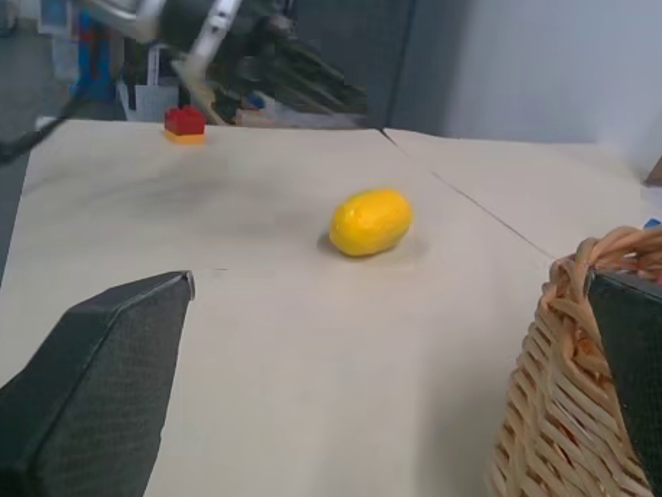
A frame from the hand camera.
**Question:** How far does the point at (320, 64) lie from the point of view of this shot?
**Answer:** about 347 mm

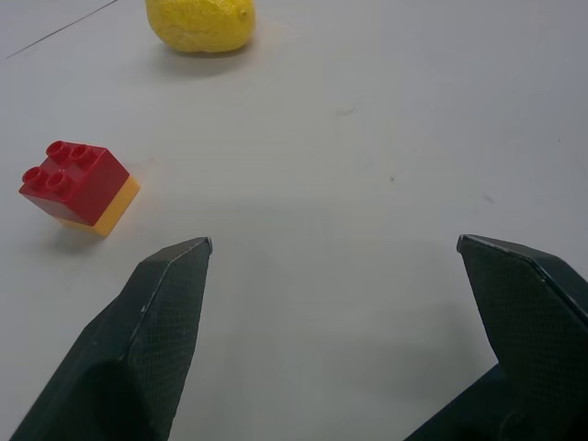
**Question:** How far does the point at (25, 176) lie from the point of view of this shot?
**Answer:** about 150 mm

